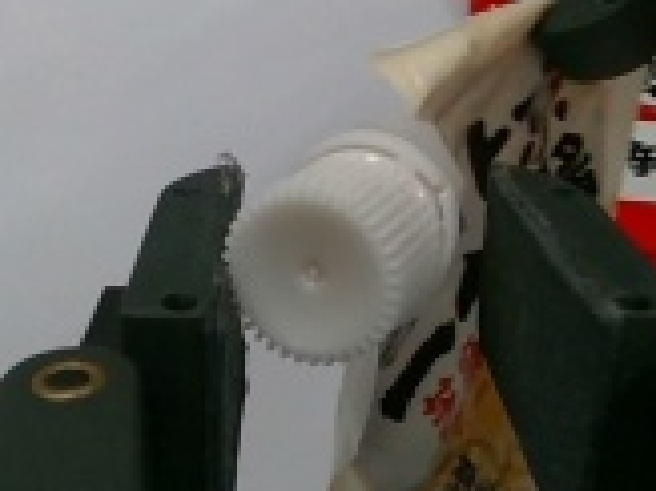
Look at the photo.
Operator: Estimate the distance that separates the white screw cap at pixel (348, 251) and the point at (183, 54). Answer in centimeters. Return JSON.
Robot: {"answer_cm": 29.7}
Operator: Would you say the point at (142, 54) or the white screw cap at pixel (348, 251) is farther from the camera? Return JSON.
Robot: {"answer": "point at (142, 54)"}
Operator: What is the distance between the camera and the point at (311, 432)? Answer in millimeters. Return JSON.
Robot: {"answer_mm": 241}
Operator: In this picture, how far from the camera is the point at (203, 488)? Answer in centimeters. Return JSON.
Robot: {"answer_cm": 7.9}
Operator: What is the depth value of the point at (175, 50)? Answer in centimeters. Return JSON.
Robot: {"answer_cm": 36.4}
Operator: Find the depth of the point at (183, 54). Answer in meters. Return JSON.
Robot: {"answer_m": 0.361}
